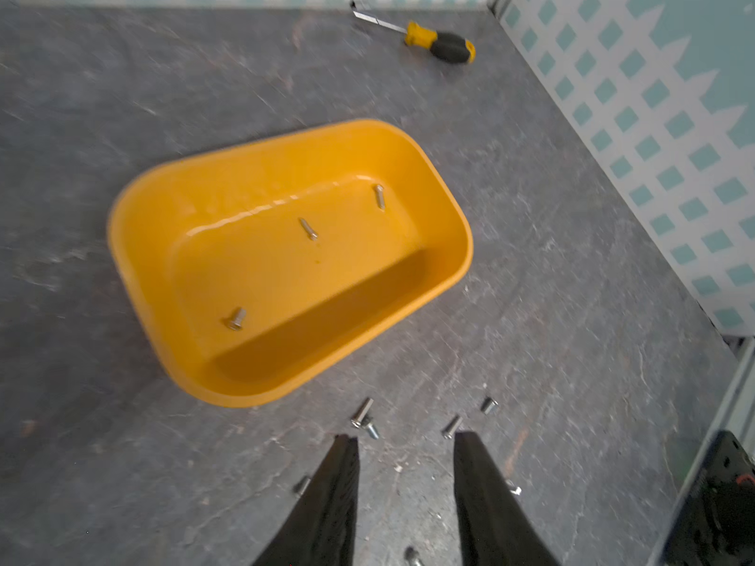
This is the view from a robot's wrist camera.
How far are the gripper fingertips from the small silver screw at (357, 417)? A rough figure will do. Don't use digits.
Eighteen centimetres
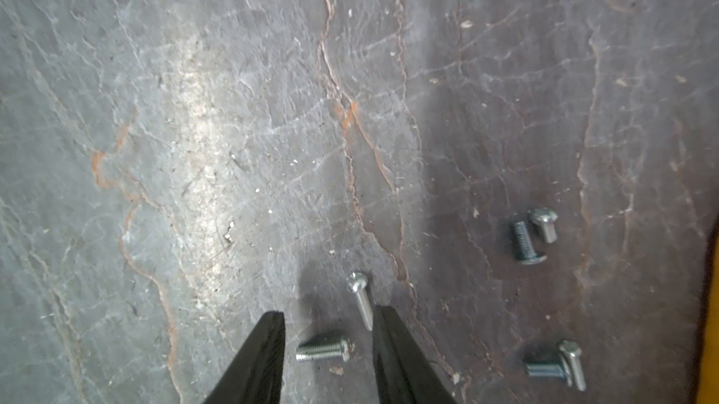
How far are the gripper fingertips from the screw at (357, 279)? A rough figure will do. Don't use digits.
Three centimetres
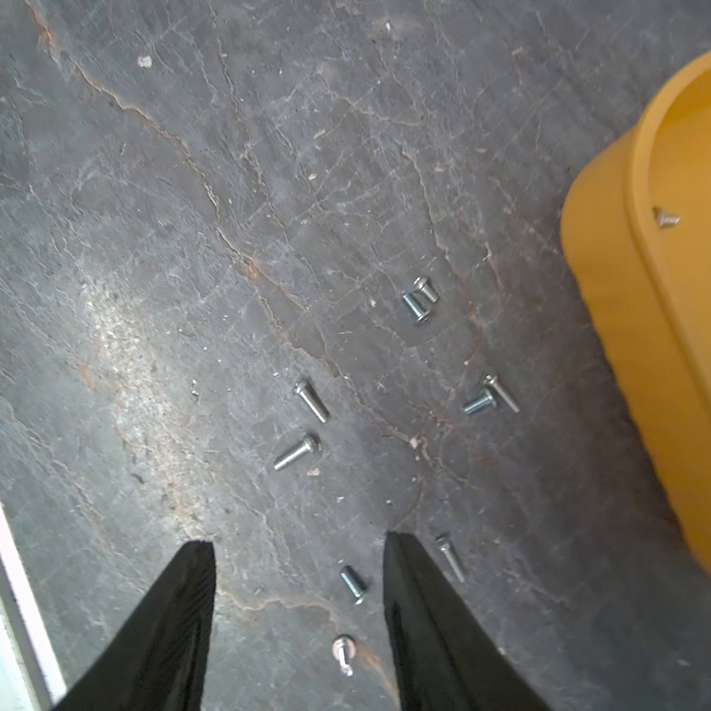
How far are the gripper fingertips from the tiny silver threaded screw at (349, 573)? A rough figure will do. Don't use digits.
Thirteen centimetres
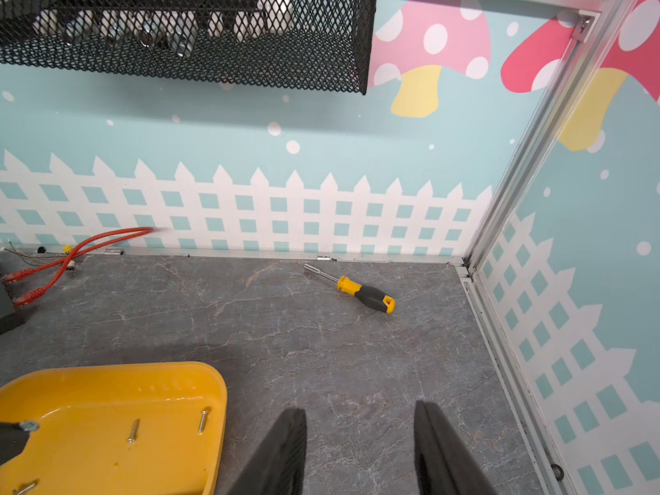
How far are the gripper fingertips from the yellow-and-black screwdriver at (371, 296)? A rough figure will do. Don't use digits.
Forty-three centimetres
